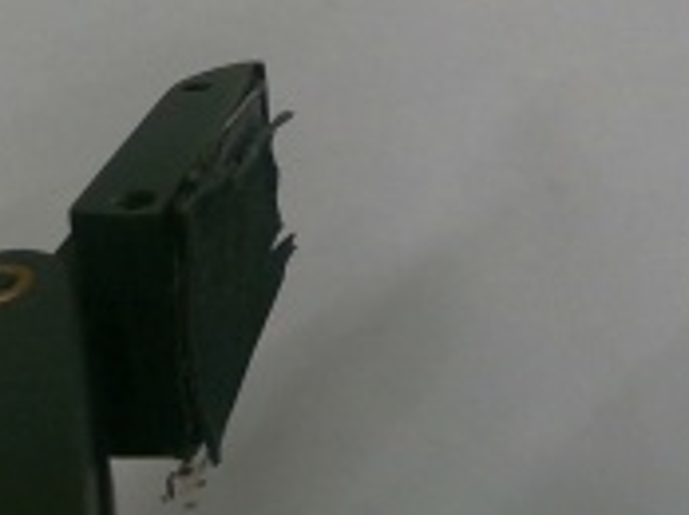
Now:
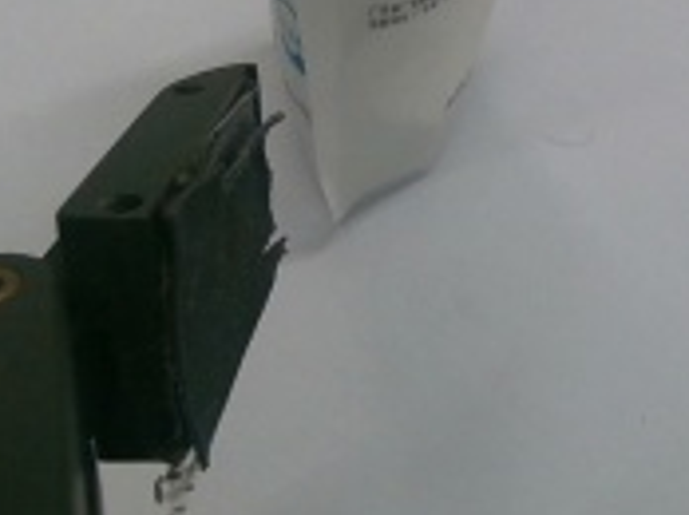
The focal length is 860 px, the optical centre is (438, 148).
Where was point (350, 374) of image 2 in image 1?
out of view
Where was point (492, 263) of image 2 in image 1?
out of view
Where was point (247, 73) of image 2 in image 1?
on the gripper
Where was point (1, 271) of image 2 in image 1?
on the gripper
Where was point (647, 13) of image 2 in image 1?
out of view
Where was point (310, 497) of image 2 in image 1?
out of view
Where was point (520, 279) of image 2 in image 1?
out of view
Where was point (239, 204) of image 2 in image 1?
on the gripper
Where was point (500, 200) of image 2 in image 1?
out of view
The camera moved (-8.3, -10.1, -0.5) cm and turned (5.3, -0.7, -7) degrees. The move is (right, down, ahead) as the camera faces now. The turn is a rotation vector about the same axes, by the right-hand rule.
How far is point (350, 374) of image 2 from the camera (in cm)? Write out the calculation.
Match in image 1: out of view, so can't triangulate
Estimated depth ≈ 18.9 cm
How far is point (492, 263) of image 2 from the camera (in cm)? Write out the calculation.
Match in image 1: out of view, so can't triangulate
Estimated depth ≈ 21.2 cm
